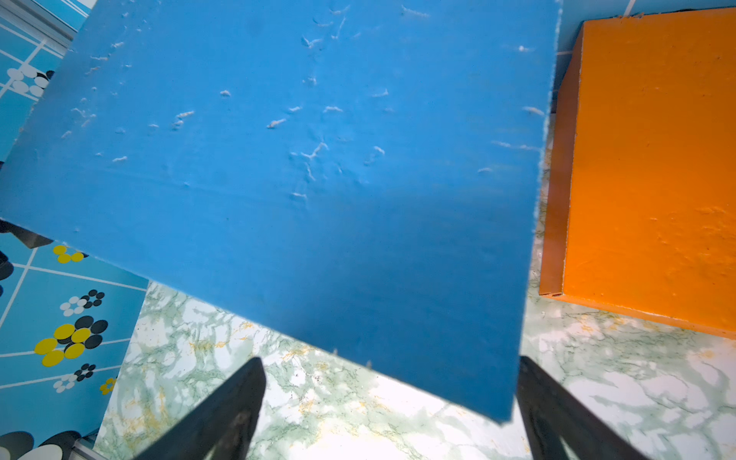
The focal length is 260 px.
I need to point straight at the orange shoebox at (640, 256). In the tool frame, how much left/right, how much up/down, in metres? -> right by 0.255 m, then down by 0.052 m
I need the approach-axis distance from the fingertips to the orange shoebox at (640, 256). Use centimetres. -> 15.6 cm
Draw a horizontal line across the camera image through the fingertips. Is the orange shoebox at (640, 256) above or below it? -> above
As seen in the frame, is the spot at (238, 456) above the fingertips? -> no
